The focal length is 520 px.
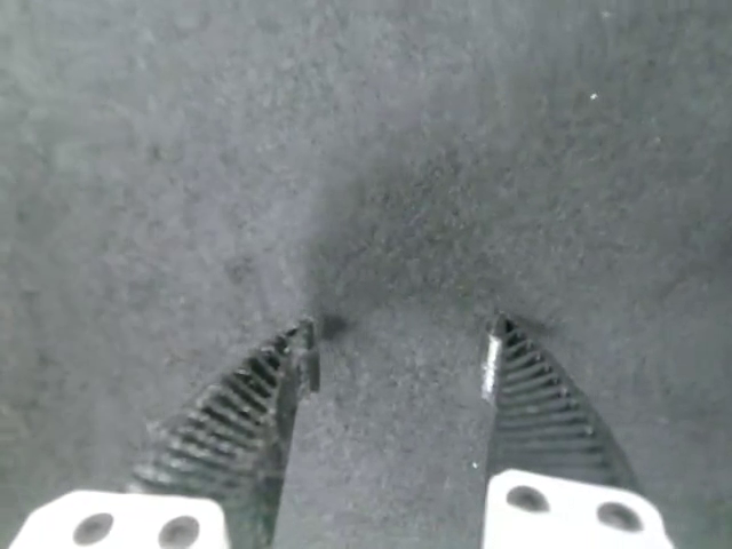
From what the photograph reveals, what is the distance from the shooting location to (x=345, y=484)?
0.137 metres

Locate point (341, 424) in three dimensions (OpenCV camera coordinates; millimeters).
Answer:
(-5, 40, 131)

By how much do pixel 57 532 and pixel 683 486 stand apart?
14.1cm

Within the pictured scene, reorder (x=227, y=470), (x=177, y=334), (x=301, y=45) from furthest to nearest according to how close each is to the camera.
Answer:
(x=177, y=334)
(x=301, y=45)
(x=227, y=470)

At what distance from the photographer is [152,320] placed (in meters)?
0.124

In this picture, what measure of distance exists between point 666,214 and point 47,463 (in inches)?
6.45

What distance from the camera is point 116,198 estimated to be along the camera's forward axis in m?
0.115

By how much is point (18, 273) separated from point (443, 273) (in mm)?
98

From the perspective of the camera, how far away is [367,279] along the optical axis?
119 mm

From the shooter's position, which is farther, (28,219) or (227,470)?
(28,219)

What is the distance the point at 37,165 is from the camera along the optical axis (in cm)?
11.4

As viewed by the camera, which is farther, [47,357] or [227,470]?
[47,357]

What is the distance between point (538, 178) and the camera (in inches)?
4.34

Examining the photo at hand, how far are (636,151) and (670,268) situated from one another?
0.028 meters

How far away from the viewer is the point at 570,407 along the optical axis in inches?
3.70

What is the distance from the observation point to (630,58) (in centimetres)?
10.3

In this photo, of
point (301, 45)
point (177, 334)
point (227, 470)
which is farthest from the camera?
point (177, 334)

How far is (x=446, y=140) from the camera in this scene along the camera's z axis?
10.8 centimetres

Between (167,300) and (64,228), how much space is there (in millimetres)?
27

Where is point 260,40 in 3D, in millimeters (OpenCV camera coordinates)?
(-20, -45, 104)

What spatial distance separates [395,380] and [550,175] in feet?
0.194

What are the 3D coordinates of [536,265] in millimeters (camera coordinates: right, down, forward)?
(40, 0, 116)

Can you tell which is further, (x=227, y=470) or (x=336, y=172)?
(x=336, y=172)
